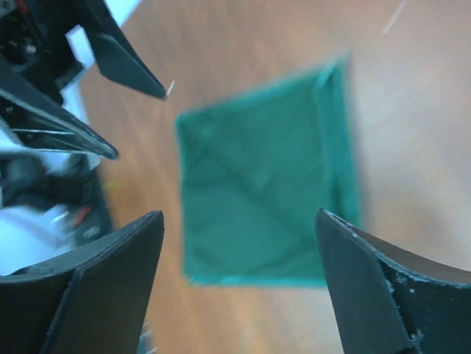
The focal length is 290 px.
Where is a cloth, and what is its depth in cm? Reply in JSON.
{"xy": [266, 154], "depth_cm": 35.0}
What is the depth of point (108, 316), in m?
0.090
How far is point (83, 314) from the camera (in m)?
0.075
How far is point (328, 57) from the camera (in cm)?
31.9
